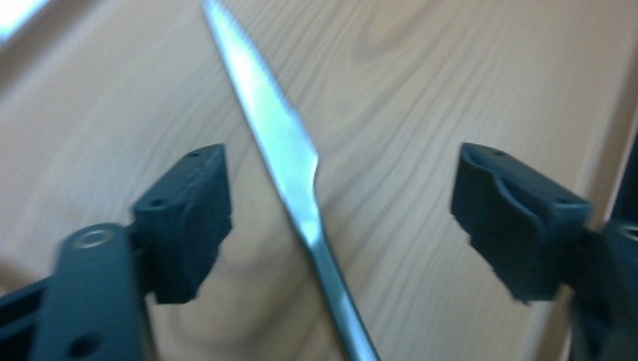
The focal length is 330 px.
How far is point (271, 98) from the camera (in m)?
0.157
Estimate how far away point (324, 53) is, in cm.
16.8
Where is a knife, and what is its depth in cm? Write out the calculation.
Location: (289, 152)
Edges: (276, 185), (315, 169)
Apparent size = √((315 − 276)² + (185 − 169)²) = 42 px
Real size ≈ 2.0 cm
Distance from the camera = focal length × real size / apparent size = 330 × 2.0 / 42 = 15.7 cm
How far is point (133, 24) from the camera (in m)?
0.154
